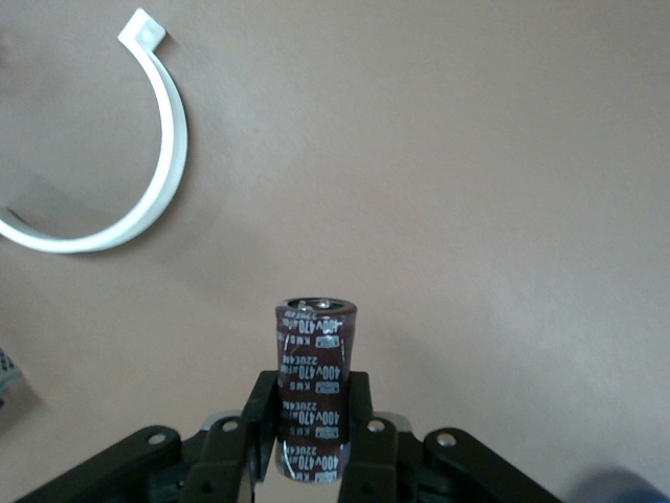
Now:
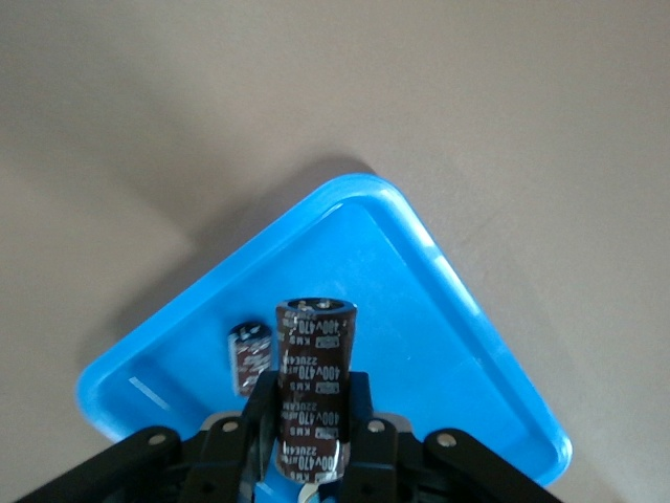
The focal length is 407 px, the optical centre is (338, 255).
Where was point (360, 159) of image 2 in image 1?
[628, 471]
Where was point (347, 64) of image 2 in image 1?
[597, 401]
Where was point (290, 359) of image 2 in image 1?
moved
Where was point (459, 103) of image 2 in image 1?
out of view
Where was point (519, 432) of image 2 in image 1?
out of view
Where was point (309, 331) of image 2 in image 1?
moved
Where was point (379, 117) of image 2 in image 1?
[636, 434]
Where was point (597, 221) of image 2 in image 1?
out of view
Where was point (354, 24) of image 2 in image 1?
[597, 372]
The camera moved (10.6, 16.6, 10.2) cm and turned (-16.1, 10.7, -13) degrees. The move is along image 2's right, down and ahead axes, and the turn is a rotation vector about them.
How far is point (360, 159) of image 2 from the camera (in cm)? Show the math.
In image 1: (628, 471)
Lens distortion: small
With the camera's turn undone = (628, 471) rotated by (16.1, -10.7, 13) degrees = (471, 368)
Parallax in y = 368 - 159 = 209 px
Pixels from centre = 368 - 255 = 113 px
Depth = (focal length * move down - pixels from centre * move ahead) / parallax = (407 * 16.6 - 113 * 10.2) / 209 = (6756.2 - 1152.6) / 209 = 5603.6 / 209 = 26.8 cm
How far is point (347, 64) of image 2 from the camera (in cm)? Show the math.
In image 1: (597, 401)
Lens distortion: small
With the camera's turn undone = (597, 401) rotated by (16.1, -10.7, 13) degrees = (467, 313)
Parallax in y = 313 - 64 = 249 px
Pixels from centre = 313 - 255 = 58 px
Depth = (focal length * move down - pixels from centre * move ahead) / parallax = (407 * 16.6 - 58 * 10.2) / 249 = (6756.2 - 591.6) / 249 = 6164.6 / 249 = 24.8 cm
